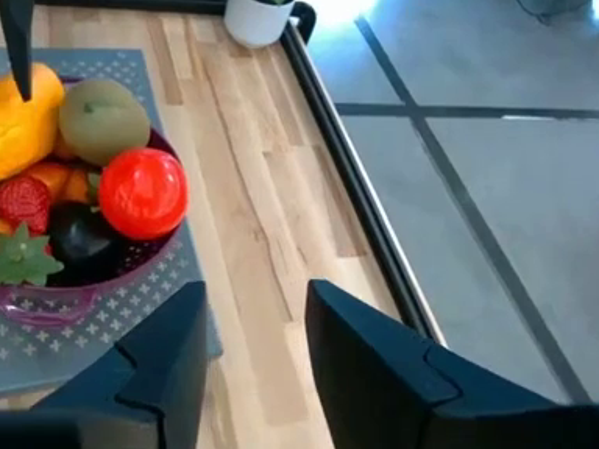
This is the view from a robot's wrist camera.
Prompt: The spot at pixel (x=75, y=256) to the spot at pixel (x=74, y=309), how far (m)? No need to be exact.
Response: 0.03m.

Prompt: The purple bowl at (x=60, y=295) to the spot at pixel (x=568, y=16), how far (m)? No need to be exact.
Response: 3.98m.

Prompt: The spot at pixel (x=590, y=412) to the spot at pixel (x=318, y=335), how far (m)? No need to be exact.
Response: 0.06m.

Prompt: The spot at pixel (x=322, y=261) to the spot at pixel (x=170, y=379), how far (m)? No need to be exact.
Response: 0.53m.

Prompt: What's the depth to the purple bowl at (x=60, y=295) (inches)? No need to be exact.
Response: 10in.

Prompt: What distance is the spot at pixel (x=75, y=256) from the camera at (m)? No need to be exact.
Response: 0.28m.

